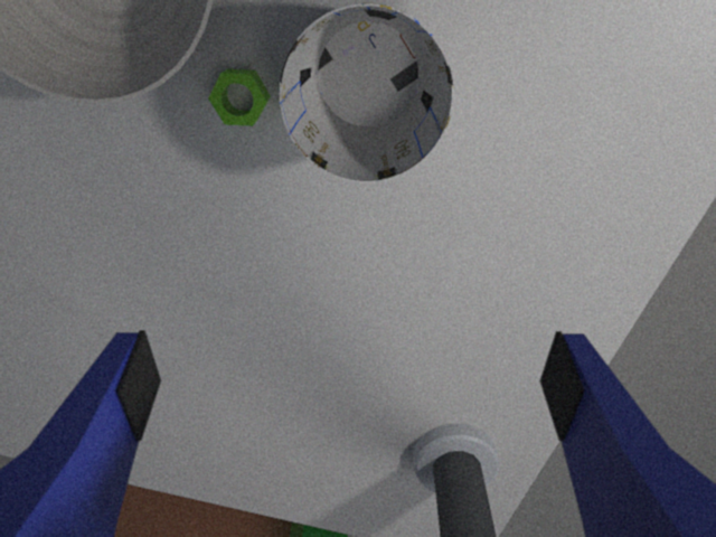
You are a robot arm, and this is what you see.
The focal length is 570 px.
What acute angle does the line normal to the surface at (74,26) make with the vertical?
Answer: 37°
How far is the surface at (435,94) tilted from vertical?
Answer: 10°
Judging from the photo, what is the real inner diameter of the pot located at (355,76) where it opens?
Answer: 11 cm
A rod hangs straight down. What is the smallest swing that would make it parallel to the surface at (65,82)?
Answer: 22°
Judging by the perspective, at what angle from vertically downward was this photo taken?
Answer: 28°
